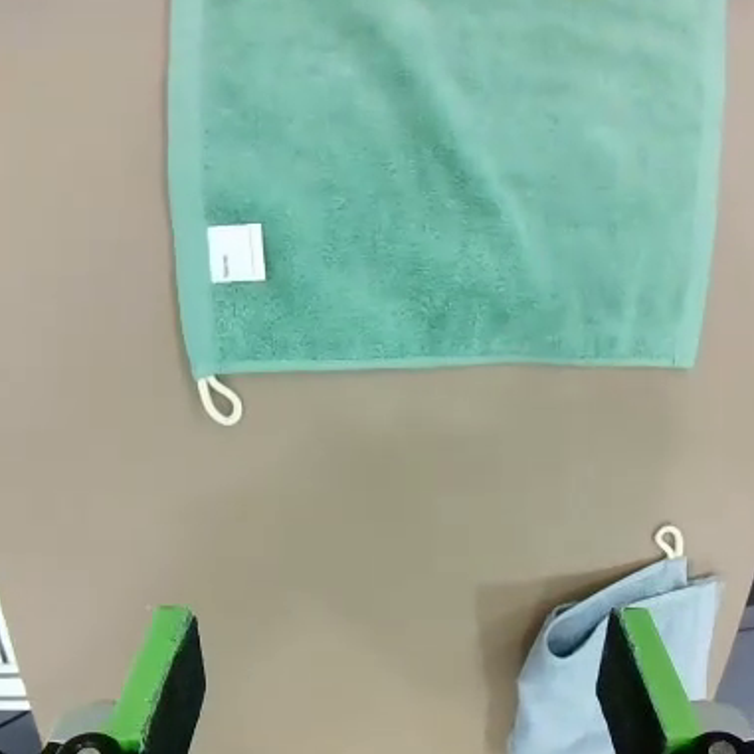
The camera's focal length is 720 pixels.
Let's figure out how wide the white label is.
Around 29 mm
Does the green towel located at (468,143) or the light blue towel located at (561,731) sit farther from the camera?
The light blue towel
Please tell me the depth of the white label as seen from the camera.
Around 381 mm
